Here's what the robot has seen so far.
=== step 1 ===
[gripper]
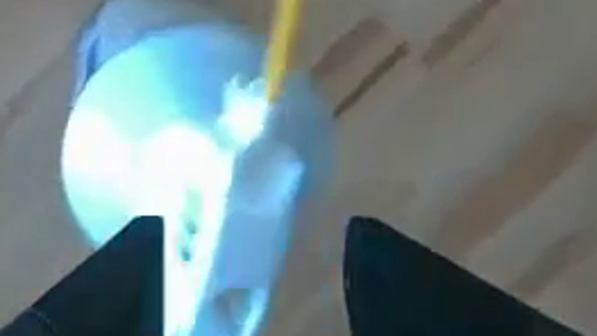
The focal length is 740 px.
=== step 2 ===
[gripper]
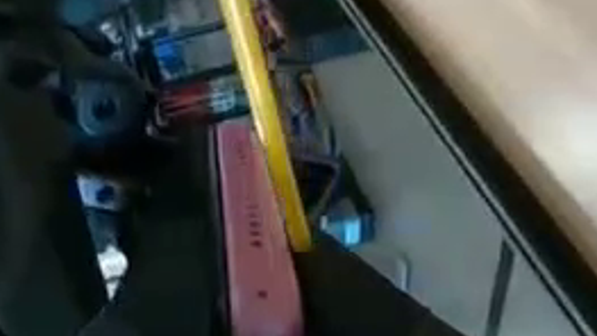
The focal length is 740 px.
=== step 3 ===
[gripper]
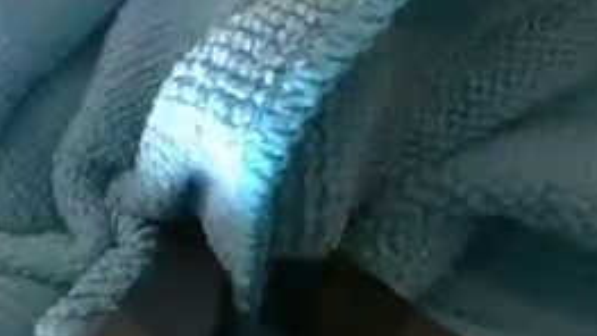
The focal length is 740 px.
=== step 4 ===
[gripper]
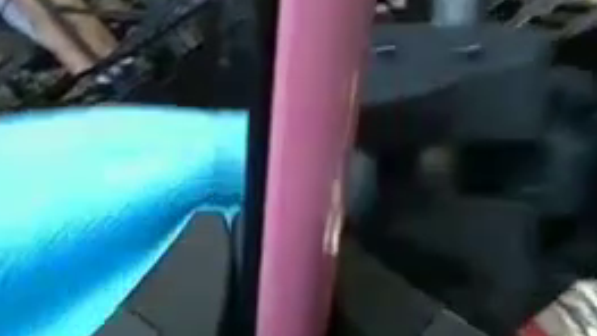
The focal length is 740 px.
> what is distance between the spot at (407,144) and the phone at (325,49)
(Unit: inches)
4.4 inches.
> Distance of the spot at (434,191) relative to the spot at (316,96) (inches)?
4.6 inches.
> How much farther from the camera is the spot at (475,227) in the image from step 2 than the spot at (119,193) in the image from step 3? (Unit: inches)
97.6 inches.
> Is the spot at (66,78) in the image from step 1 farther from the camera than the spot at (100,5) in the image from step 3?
Yes.
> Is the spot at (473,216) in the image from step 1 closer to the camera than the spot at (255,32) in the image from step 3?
No.
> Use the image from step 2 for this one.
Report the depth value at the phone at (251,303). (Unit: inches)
3.1 inches.
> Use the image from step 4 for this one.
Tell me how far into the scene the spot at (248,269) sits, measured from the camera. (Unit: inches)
3.0 inches.
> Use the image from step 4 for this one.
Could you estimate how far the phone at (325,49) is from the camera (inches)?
2.6 inches.
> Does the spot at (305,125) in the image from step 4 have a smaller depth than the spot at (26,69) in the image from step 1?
Yes.
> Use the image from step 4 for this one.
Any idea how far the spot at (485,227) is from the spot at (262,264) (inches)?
4.7 inches.
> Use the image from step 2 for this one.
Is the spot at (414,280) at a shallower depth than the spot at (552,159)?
No.
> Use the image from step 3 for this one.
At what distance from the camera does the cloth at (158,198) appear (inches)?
3.4 inches.
